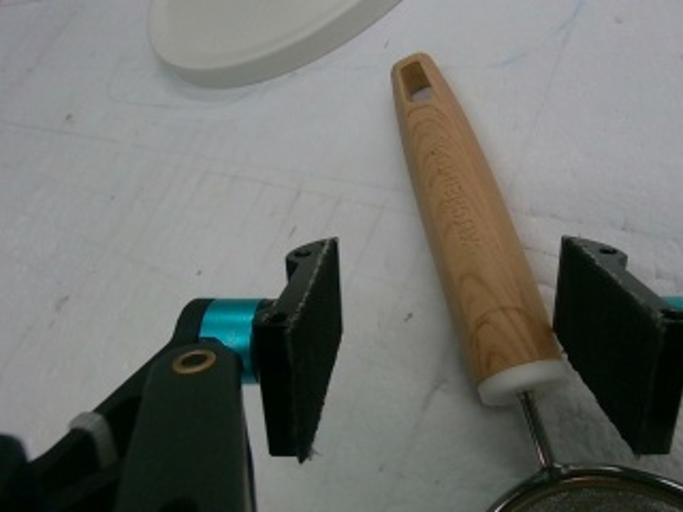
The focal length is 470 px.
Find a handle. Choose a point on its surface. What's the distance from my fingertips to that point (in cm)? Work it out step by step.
Where the fingertips would meet: pixel (438, 282), depth ≈ 11.2 cm
Handle: pixel (513, 355), depth ≈ 10.5 cm
Forward = object depth − fingertip depth = 10.5 − 11.2 = -0.7 cm
Right of the fingertips ≈ 1.6 cm
Down from the fingertips ≈ 1.6 cm
Distance = √(forward² + right² + down²) = √((-0.7)² + 1.6² + 1.6²) = 2.4 cm
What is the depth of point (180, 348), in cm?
6.8
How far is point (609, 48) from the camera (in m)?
0.146
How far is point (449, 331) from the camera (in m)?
0.129
